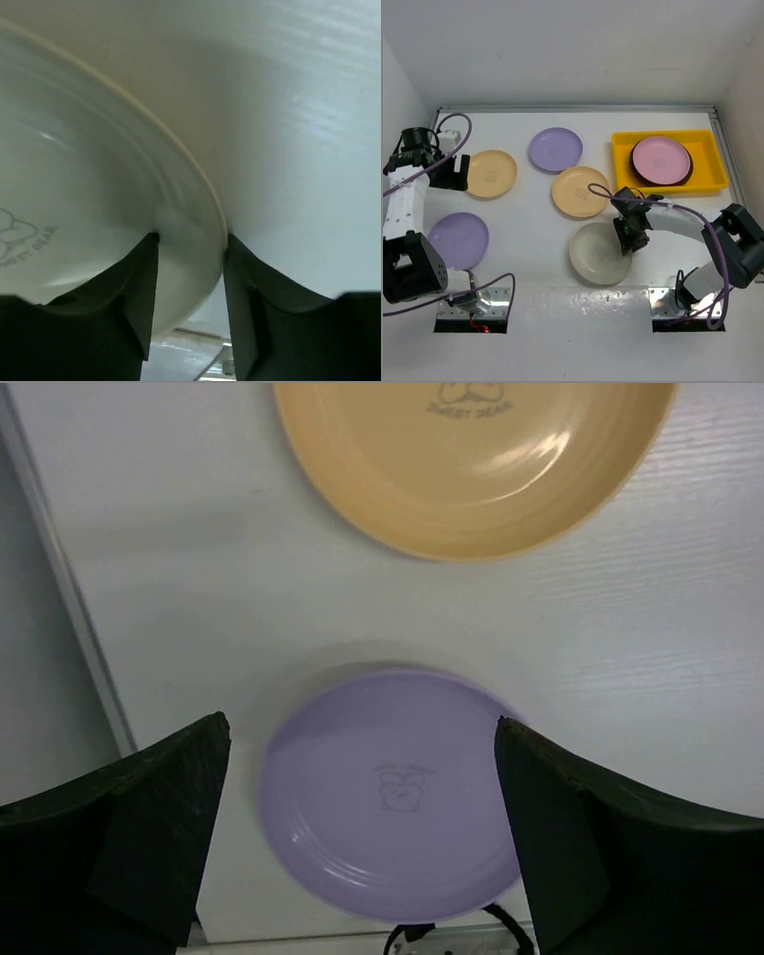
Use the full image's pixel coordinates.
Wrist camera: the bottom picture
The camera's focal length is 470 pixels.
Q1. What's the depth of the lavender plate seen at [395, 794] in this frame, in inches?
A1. About 13.1 in.

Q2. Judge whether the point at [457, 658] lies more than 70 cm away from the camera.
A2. nope

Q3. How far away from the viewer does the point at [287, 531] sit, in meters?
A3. Its depth is about 0.278 m.

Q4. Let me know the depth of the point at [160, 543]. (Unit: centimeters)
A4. The point at [160, 543] sits about 28.4 cm away.

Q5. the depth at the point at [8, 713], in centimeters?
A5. Roughly 32.9 cm.

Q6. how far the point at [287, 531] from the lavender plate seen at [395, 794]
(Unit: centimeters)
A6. 19.2 cm or so.

